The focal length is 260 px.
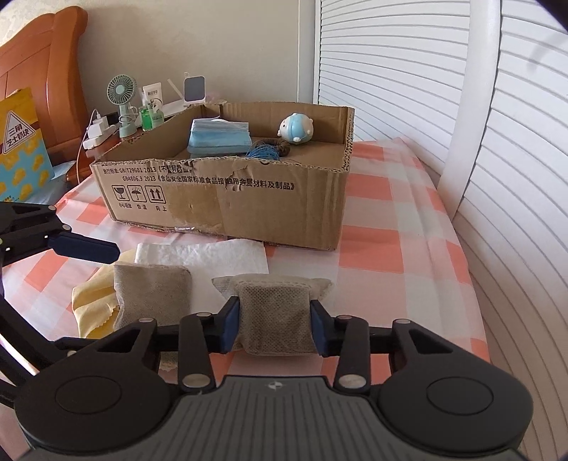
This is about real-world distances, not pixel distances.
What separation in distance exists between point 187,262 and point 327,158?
22.8cm

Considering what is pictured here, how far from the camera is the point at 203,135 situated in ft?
1.030

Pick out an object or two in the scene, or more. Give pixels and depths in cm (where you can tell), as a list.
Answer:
- plush toy [296,128]: 34.5 cm
- wooden headboard [46,53]
- small fan [122,92]: 63.0 cm
- open cardboard box [248,202]: 20.2 cm
- yellow cloth [92,294]: 17.8 cm

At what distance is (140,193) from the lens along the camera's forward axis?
0.741 feet

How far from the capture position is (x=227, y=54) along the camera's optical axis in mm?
766

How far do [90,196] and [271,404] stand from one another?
400 millimetres

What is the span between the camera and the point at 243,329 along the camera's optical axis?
0.454 ft

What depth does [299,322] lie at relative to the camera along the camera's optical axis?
136mm

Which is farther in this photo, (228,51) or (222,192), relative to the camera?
(228,51)

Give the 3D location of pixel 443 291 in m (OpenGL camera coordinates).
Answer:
(0.137, -0.039, -0.182)

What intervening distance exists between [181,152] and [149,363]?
0.366 metres

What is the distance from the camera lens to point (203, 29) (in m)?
0.684

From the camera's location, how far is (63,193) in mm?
562

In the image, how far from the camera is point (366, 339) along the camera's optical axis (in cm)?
7.9

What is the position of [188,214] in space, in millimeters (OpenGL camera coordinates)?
(-77, 27, -228)

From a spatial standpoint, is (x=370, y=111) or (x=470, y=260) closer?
(x=470, y=260)

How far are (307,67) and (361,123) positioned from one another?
428 mm

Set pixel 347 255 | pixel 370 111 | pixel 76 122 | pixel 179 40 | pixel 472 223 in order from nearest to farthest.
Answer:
pixel 347 255, pixel 472 223, pixel 370 111, pixel 76 122, pixel 179 40
